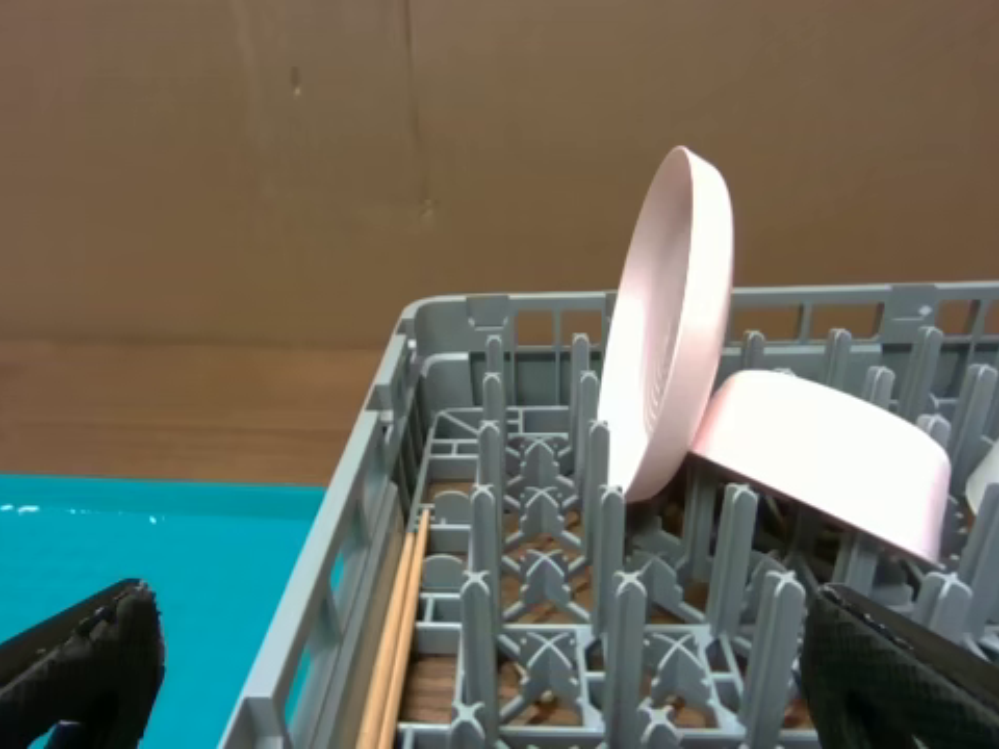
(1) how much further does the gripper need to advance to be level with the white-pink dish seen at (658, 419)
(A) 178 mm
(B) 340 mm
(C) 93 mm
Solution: (A)
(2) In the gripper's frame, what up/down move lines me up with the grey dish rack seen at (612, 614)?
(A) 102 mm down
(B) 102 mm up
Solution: (A)
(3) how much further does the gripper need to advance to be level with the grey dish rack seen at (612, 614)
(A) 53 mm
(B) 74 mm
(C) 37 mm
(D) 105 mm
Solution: (D)
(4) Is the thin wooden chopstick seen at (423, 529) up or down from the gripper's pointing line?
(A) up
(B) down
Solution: (B)
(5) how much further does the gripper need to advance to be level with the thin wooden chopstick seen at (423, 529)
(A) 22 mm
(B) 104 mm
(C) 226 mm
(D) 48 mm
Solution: (C)
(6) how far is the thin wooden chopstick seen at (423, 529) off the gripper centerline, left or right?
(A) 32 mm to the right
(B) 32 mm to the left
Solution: (B)
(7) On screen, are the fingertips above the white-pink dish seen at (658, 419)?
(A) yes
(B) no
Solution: (B)
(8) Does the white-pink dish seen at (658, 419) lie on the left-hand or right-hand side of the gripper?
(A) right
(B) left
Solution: (A)
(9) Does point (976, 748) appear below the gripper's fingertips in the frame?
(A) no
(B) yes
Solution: (B)
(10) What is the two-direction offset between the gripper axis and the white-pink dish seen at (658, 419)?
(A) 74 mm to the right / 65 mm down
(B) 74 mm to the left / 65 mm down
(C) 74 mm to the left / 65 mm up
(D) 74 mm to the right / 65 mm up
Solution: (A)
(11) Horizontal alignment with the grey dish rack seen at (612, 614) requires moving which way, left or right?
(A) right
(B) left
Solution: (A)
